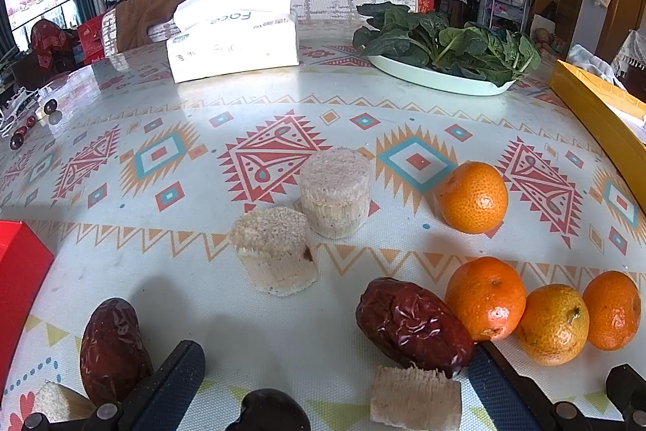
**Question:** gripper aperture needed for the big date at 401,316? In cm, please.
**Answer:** Approximately 2.6 centimeters.

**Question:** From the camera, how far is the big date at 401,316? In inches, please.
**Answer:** Approximately 3.9 inches.

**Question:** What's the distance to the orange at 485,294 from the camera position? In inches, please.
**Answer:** Its depth is about 3.9 inches.

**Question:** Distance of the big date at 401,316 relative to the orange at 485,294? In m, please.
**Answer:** Looks like 0.032 meters.

